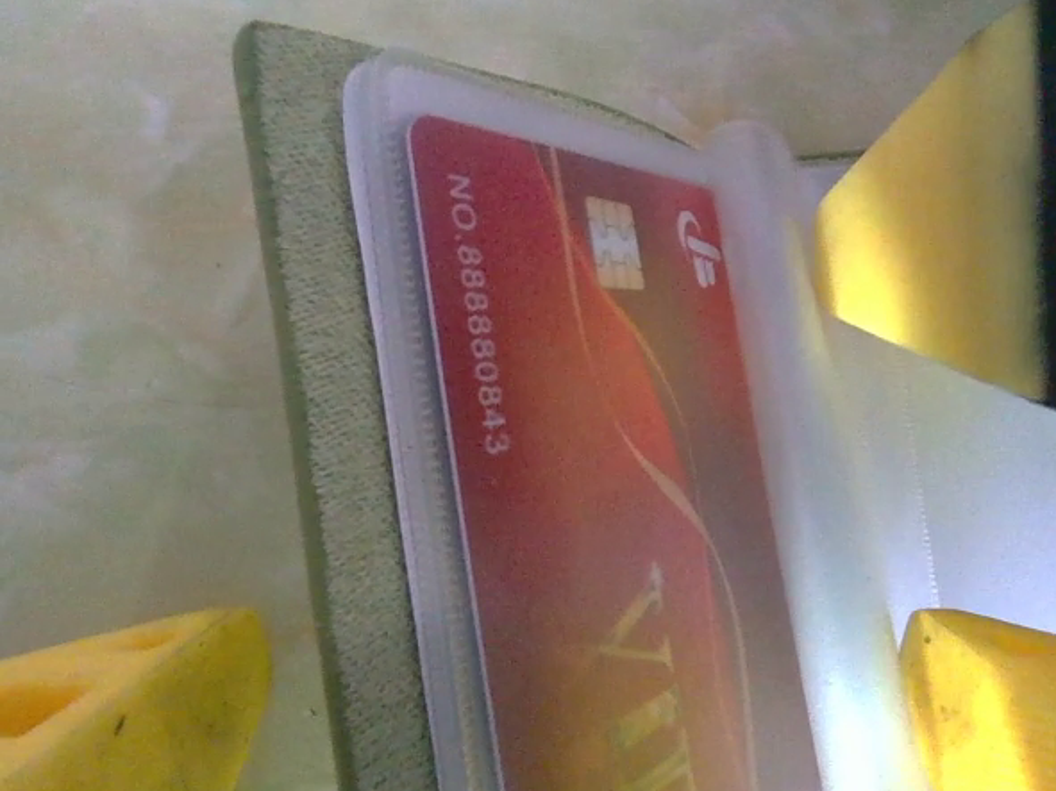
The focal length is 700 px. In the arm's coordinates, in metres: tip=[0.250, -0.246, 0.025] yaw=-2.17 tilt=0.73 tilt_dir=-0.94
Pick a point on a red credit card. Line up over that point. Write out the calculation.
Red credit card: at (636, 649)
Spot straight below the gripper: (579, 600)
Gap right in the picture ≈ 0.002 m
Gap up in the picture ≈ -0.002 m
Picture right, in the arm's axes = (cos(yaw), sin(yaw)) = (cos(-2.17), sin(-2.17)) = (-0.564, -0.826)
Picture up, in the arm's axes = (-sin(yaw), cos(yaw)) = (0.826, -0.564)
Move = gap right × picture right + gap up × picture up = 0.002 × (-0.564, -0.826) + (-0.002) × (0.826, -0.564) = (-0.003, -0.001) m
Goal = tip + move = (0.250, -0.246) + (-0.003, -0.001) = (0.247, -0.247) m
Length of the move = √((-0.003)² + (-0.001)²) = 0.003 m
Already lined up (within 0.02 m)? 0.003 < 0.02, so yes
